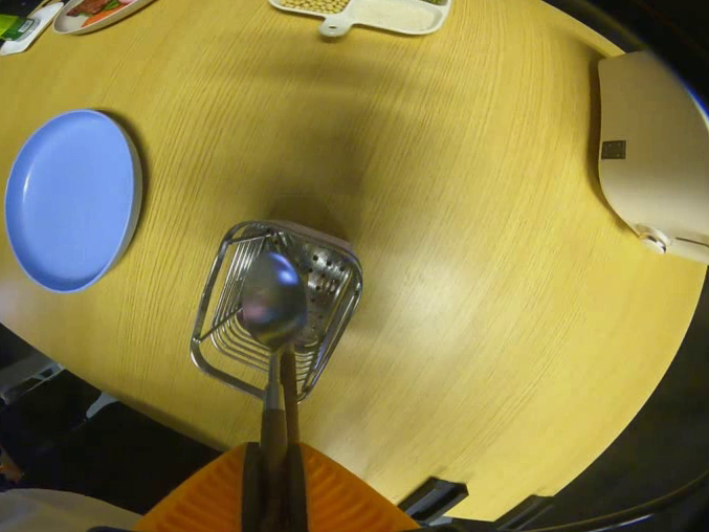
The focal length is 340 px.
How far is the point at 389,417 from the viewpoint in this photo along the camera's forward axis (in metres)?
0.264

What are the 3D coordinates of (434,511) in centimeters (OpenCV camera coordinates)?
(10.4, 28.1, 26.4)

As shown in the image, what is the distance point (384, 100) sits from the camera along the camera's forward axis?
24.3cm

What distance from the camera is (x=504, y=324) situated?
10.12 inches

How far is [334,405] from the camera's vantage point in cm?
26.4

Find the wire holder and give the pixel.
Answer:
(328, 268)

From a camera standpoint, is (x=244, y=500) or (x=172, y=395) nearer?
(x=244, y=500)

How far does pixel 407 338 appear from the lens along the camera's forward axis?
25.8cm

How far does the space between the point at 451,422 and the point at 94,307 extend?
0.365 m

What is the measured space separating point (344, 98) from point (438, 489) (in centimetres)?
40.6

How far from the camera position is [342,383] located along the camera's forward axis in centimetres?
26.2

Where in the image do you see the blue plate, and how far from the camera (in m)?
(72, 199), 0.247 m

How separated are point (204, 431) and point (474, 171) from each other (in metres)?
0.374

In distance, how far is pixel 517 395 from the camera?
0.263 meters

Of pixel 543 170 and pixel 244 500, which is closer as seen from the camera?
pixel 244 500

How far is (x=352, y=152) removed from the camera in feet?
0.812

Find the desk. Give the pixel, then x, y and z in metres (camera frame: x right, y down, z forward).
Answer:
[489,272], at (0.106, 0.003, 0.254)

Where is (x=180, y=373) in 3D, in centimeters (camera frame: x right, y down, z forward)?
(-16.1, 11.3, 27.6)

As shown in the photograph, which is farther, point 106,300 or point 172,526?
point 106,300
